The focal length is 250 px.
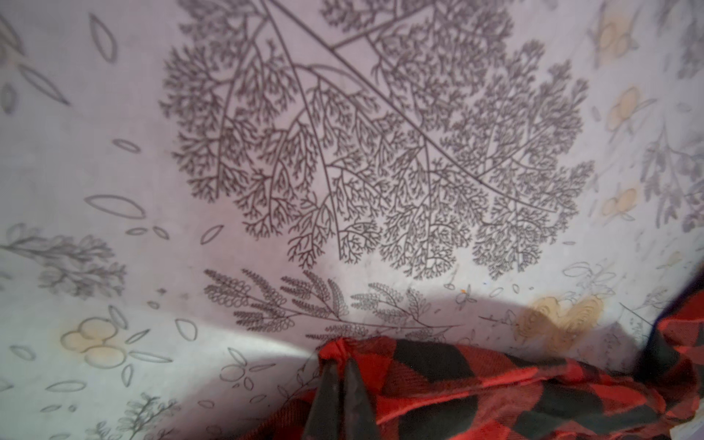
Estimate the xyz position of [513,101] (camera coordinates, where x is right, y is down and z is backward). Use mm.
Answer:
(55, -38, -79)

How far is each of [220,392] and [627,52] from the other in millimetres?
181

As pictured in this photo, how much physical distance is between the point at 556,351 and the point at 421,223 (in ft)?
0.499

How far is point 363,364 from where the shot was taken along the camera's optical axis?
97 millimetres

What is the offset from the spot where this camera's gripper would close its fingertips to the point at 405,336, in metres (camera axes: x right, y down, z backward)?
(0.028, -0.006, -0.014)

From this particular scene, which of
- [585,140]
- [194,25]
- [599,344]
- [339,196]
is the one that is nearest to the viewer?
[194,25]

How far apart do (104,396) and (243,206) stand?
7.3 cm

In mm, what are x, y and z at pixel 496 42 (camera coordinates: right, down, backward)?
(43, -49, -70)

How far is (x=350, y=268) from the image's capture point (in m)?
0.085

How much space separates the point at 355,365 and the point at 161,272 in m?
0.067

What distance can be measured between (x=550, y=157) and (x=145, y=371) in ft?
0.514

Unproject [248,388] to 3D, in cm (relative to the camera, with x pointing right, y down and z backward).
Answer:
(-3.6, 5.6, -9.3)

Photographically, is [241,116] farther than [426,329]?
No

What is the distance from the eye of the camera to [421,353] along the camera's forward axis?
0.109 meters

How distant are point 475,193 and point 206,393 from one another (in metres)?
0.117

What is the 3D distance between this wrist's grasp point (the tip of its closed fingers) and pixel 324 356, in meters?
0.008

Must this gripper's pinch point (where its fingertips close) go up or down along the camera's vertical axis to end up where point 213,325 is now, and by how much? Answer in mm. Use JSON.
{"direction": "up", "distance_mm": 22}

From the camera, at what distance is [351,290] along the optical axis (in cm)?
8.9

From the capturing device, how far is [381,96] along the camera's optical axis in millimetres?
66

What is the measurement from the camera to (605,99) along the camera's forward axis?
0.090 m

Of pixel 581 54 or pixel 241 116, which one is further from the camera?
pixel 581 54

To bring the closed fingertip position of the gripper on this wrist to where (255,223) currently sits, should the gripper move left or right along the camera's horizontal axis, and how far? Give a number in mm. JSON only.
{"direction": "left", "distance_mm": 24}

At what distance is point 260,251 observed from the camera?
0.073 m

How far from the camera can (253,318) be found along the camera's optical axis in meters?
0.081

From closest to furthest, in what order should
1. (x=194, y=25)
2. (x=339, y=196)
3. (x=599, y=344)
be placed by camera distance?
(x=194, y=25) < (x=339, y=196) < (x=599, y=344)

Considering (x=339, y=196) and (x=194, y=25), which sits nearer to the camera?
(x=194, y=25)

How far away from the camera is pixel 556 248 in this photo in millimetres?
116
